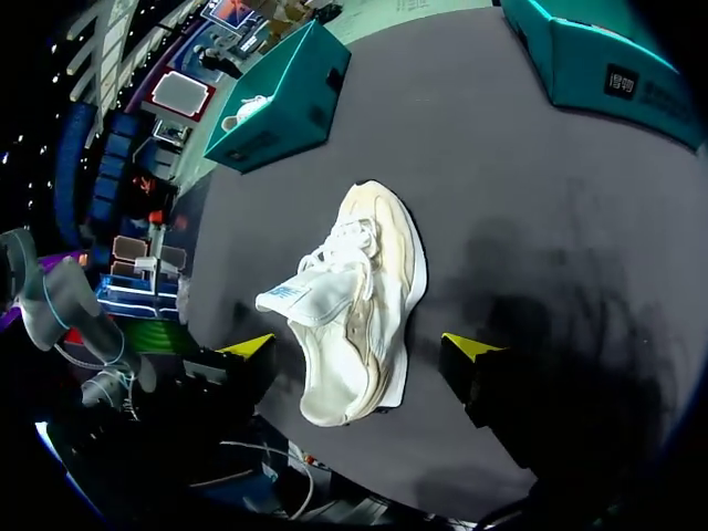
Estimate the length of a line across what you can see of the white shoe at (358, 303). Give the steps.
Physical size ≈ 15.9 cm
Edge pixels: (293, 332), (426, 274)
Size in pixels = √((426 − 293)² + (332 − 274)²) = 145 px
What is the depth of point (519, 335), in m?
0.194
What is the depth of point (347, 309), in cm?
20.0
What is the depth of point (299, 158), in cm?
45.3
